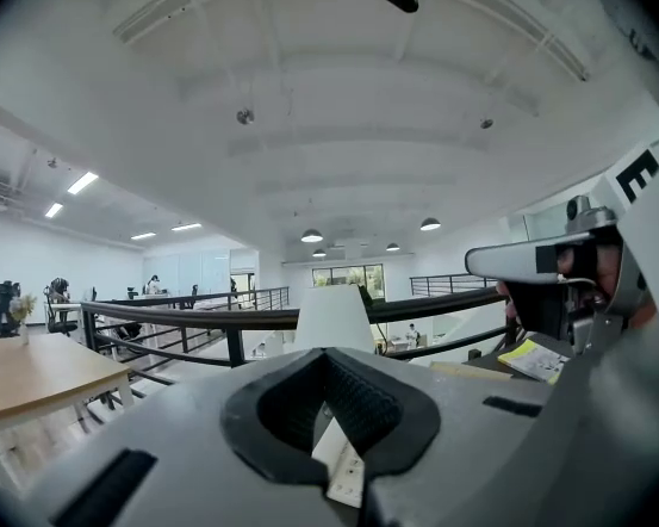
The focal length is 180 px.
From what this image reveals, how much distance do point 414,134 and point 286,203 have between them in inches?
138.76

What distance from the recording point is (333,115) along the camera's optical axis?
242.1 cm

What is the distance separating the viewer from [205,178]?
96.22 inches

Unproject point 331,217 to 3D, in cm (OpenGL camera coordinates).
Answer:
(8.2, 147.2, -566.9)

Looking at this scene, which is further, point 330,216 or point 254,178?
point 330,216

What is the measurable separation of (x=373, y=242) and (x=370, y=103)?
5411 mm

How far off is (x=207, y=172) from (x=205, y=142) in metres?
0.511

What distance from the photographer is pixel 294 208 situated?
5.097m

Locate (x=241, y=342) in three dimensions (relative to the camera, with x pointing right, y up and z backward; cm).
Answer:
(-39.7, -36.3, -72.7)

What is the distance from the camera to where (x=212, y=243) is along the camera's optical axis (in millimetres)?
4953

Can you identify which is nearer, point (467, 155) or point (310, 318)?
point (310, 318)

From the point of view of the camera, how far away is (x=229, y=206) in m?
3.228

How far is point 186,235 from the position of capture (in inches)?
188.63

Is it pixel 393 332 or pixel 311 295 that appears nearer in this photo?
pixel 311 295

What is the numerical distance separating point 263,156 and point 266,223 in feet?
7.326

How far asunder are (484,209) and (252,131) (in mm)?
6102

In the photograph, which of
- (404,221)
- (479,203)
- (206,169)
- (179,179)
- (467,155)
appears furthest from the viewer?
(404,221)

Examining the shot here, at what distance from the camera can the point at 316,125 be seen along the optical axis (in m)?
2.608

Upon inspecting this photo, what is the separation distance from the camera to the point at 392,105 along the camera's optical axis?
223.9 centimetres

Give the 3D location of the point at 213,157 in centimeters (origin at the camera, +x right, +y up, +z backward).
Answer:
(-200.7, 186.6, -254.5)

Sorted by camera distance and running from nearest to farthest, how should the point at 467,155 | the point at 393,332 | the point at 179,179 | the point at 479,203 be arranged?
the point at 179,179
the point at 467,155
the point at 479,203
the point at 393,332

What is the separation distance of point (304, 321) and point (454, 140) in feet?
14.497

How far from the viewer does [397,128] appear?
8.905ft
